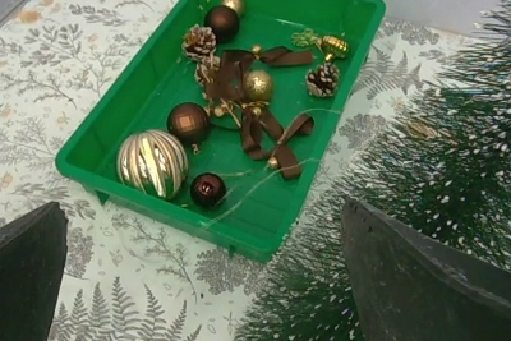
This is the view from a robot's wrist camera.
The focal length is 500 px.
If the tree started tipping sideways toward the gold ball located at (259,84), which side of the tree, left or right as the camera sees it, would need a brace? left
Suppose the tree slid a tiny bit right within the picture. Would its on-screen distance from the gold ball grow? yes
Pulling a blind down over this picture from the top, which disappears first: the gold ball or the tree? the gold ball
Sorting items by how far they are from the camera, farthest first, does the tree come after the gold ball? yes
